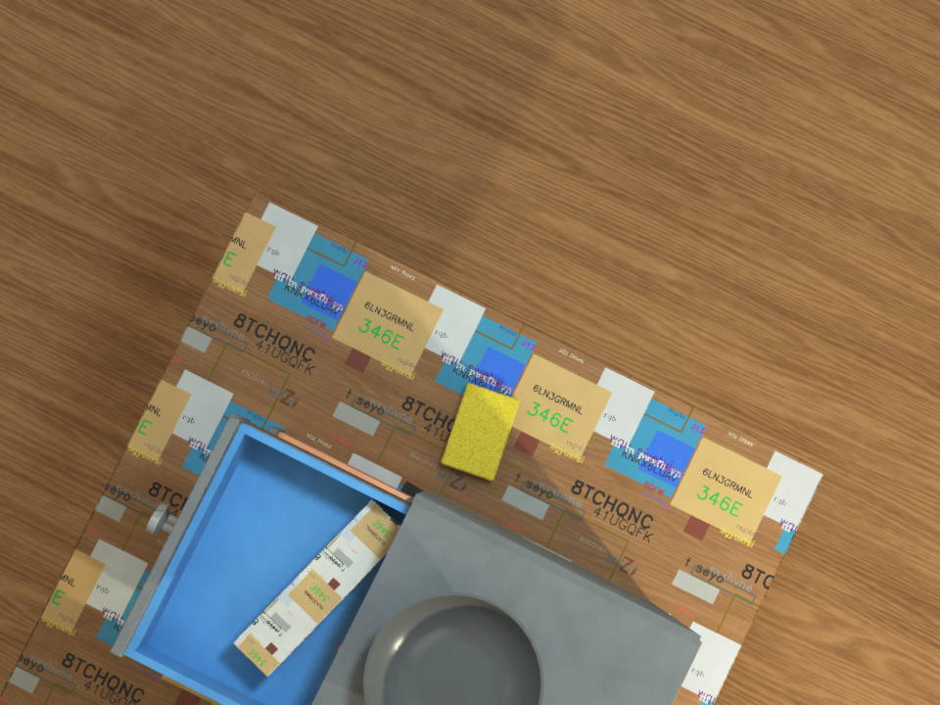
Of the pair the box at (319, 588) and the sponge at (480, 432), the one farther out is the sponge.
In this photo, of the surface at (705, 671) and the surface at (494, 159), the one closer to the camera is the surface at (705, 671).
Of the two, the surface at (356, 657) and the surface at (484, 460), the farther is the surface at (484, 460).
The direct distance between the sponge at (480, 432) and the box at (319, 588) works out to 1.5 ft.
